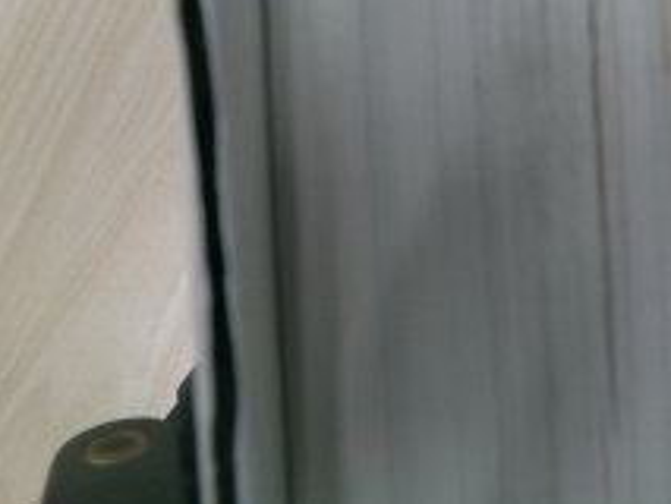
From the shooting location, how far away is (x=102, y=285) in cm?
25.6

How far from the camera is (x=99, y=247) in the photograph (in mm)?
257

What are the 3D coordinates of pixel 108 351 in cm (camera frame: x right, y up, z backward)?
(-7.8, -3.5, -25.5)

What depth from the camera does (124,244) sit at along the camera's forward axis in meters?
0.256

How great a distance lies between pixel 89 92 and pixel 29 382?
0.104 m

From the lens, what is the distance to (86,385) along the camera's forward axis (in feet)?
0.840

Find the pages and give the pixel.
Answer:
(641, 272)

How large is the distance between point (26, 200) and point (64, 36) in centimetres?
5.9

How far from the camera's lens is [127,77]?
25.7 centimetres

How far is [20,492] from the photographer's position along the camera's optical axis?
25.9 centimetres

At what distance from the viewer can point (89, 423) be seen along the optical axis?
0.841ft

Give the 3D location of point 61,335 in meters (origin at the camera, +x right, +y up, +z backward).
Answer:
(-0.094, -0.030, -0.258)

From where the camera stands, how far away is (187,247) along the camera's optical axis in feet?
0.826
